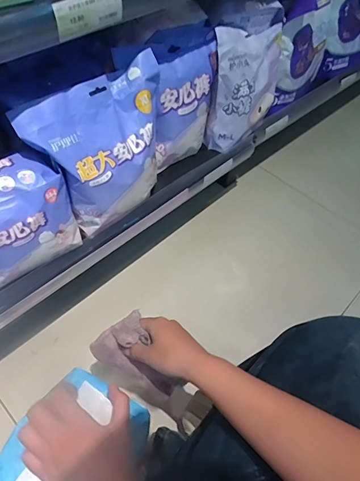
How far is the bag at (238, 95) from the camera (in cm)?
71.6
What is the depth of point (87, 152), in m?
0.504
